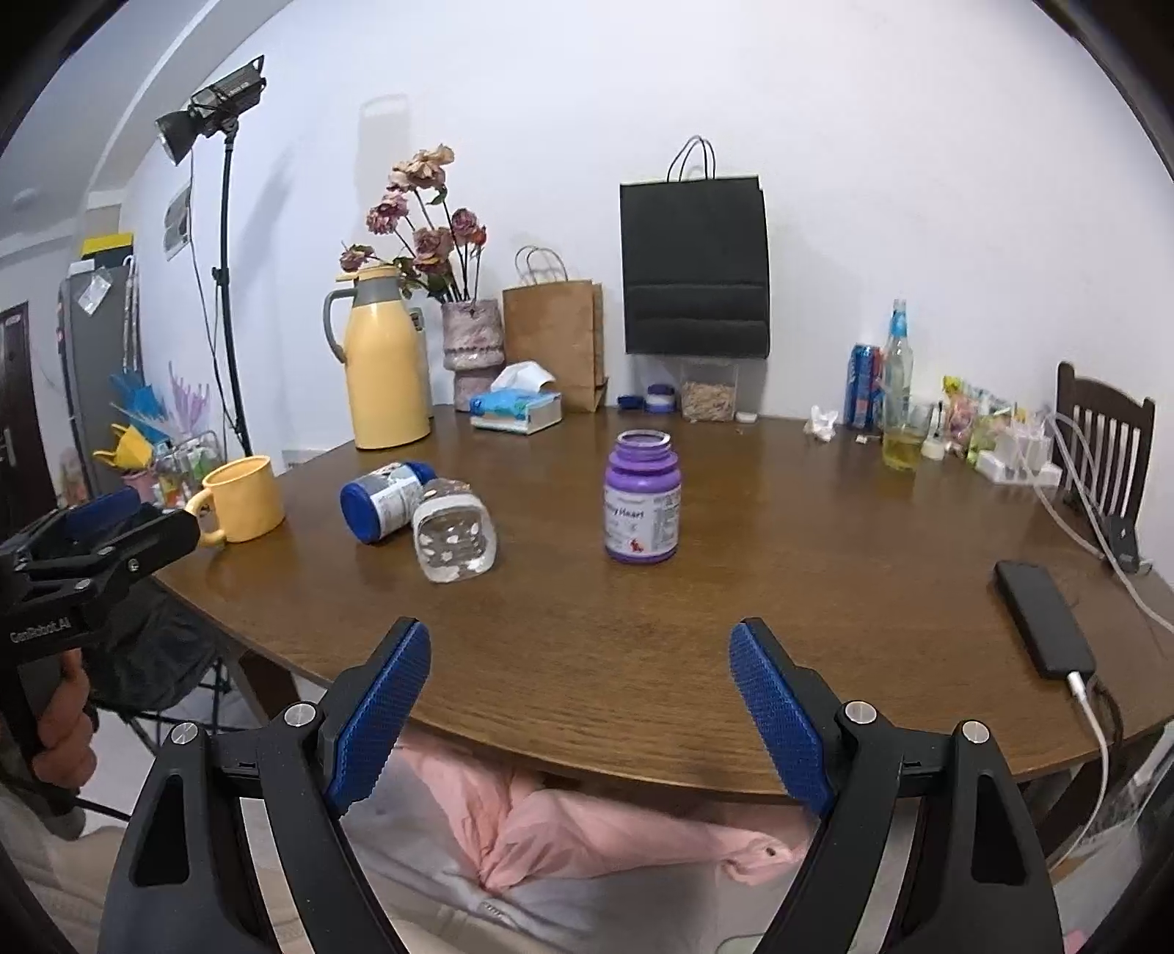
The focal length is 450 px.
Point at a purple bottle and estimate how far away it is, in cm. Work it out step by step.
Location: (642, 478)
Endpoints: (604, 496), (680, 496)
Size in the image = 680 - 604 = 76 px
Physical size ~ 6.0 cm
Depth = focal length * physical size / size in the image = 450 * 6.0 / 76 = 35.5 cm
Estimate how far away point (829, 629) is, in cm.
27.0
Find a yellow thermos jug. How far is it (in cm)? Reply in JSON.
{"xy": [381, 349], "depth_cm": 64.6}
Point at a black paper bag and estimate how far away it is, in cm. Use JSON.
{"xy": [695, 240], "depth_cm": 64.5}
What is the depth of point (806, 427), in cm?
72.1
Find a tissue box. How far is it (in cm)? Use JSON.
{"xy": [519, 412], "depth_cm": 72.4}
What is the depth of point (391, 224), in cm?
75.4
